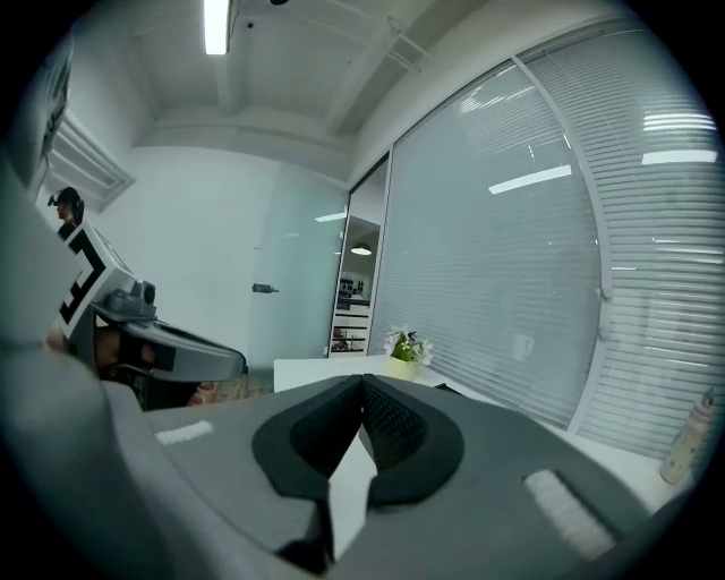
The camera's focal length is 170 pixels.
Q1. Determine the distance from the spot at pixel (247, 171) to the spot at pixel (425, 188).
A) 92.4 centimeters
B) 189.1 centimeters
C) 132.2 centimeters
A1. B

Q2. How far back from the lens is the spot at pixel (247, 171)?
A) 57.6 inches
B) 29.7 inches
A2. A

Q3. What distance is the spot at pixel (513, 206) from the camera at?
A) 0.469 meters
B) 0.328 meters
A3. A

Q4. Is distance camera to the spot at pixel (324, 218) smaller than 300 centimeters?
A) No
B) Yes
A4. B

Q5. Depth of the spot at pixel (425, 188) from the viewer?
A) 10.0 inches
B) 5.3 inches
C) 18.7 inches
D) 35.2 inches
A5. D

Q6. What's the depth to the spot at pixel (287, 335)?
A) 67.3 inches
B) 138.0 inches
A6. A

